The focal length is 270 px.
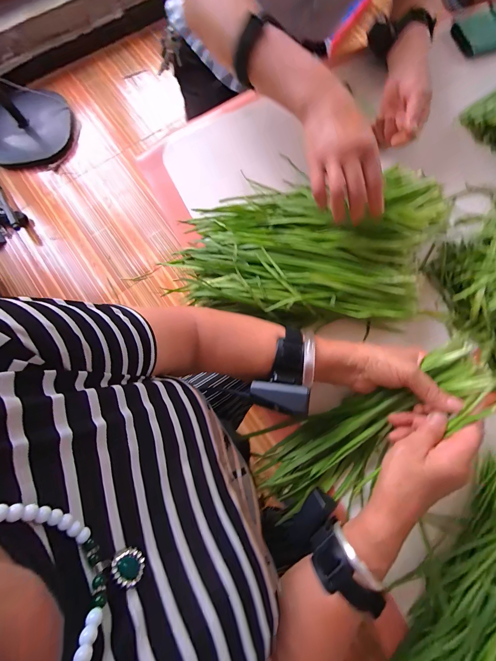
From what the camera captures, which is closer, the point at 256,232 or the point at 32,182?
the point at 256,232

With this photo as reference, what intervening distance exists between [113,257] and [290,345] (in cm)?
109.9

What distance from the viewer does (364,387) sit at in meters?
0.33

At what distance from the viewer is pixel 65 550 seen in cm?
15.9

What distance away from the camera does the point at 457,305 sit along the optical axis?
38.4 cm

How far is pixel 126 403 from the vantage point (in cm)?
21.9

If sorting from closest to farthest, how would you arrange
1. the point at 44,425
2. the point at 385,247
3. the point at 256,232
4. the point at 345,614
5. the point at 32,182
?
the point at 44,425
the point at 345,614
the point at 385,247
the point at 256,232
the point at 32,182

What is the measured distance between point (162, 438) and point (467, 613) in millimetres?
382

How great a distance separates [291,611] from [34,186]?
1635mm

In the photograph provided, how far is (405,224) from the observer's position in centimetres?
34.9

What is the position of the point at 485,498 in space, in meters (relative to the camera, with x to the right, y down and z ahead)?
(0.286, 0.203, 0.331)

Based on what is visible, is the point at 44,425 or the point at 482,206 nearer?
the point at 44,425

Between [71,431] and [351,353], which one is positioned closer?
[71,431]

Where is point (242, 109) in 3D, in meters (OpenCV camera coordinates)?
(-0.008, -0.358, 0.445)

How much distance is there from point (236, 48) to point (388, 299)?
351mm

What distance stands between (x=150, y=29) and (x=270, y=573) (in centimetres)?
208.1

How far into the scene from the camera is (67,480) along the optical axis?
171 mm

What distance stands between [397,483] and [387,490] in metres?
0.01

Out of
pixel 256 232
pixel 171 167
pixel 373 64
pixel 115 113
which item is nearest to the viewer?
pixel 256 232

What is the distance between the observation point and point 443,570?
12.55 inches

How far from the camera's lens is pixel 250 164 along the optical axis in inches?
17.46

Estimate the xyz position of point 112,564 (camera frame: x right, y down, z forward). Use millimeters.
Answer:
(-86, 148, 173)

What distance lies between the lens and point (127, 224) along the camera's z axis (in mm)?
1179
